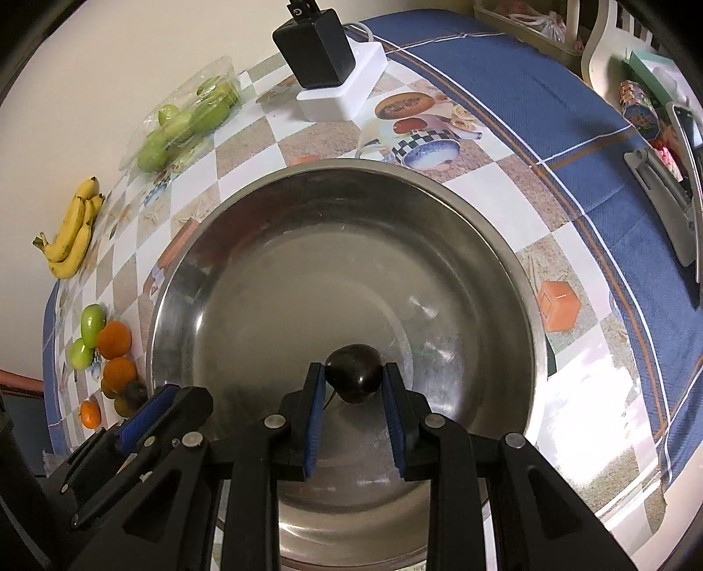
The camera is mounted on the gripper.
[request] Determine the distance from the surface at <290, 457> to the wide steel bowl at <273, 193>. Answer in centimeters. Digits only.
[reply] 14.3
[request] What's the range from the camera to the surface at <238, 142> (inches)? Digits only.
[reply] 8.6
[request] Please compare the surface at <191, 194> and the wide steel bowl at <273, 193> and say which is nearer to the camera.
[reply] wide steel bowl at <273, 193>
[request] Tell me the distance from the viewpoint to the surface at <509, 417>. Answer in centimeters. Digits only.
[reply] 9.5
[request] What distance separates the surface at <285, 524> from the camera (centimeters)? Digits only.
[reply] 11.5
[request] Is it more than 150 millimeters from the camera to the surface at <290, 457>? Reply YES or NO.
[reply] NO
